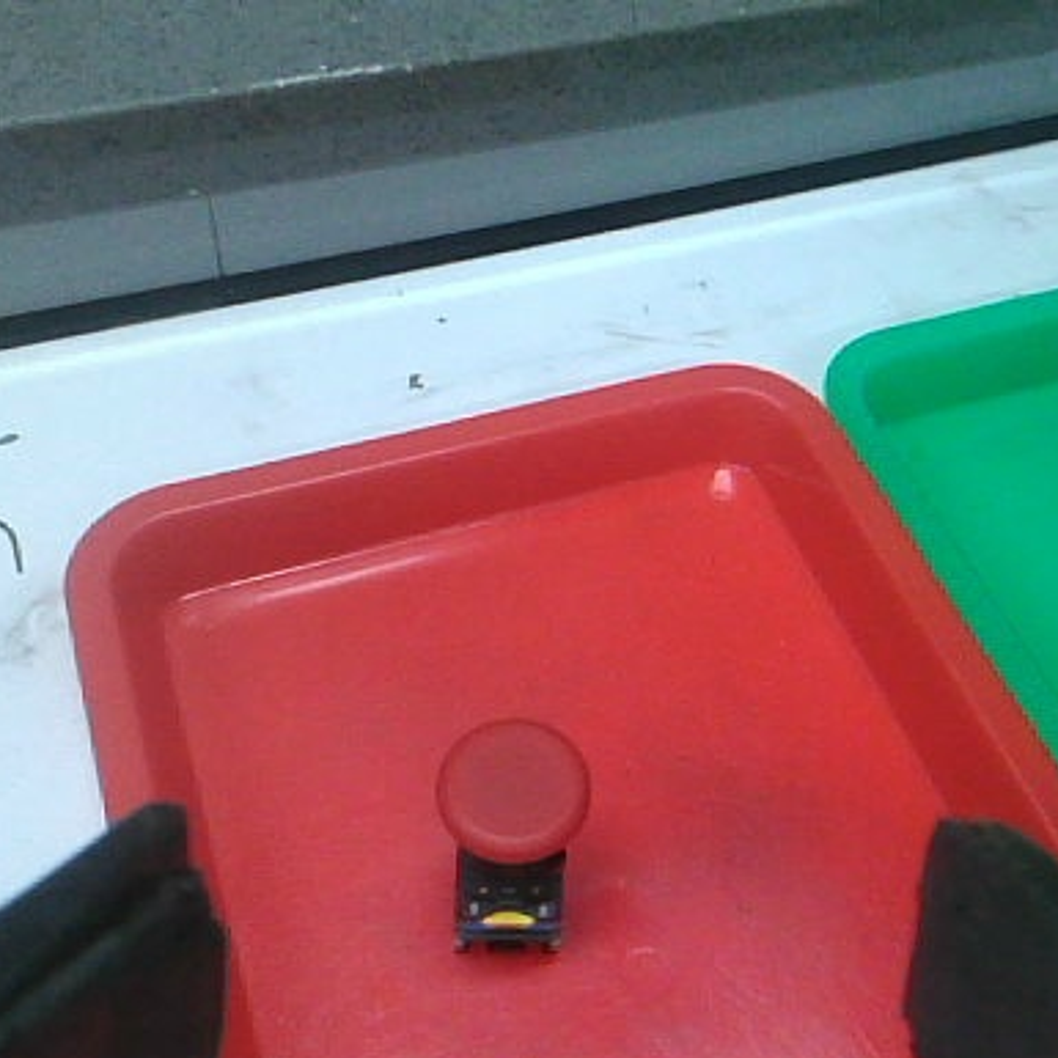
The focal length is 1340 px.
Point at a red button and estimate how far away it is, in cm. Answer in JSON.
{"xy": [512, 784], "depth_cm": 32.9}
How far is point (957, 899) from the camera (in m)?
0.103
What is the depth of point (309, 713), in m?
0.424
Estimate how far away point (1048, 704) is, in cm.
41.3
